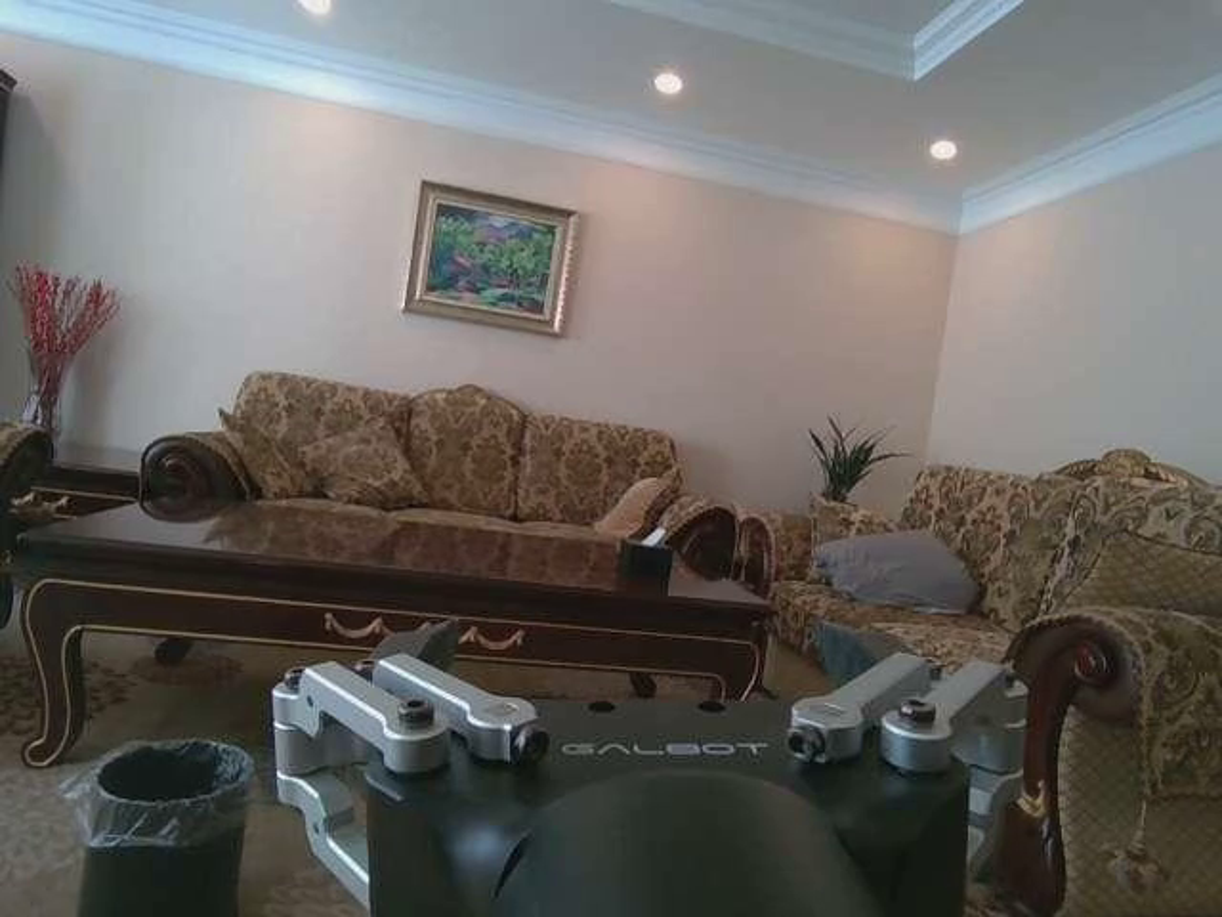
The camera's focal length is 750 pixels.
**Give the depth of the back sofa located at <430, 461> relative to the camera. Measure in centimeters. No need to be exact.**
345 centimeters

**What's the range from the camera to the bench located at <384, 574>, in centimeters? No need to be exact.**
169 centimeters

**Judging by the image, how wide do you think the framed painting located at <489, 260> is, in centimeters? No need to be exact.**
79 centimeters

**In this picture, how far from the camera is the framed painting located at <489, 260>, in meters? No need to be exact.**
3.76 meters

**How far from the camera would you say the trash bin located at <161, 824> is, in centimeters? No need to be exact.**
106 centimeters

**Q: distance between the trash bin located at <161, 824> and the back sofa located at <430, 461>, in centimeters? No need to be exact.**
245 centimeters

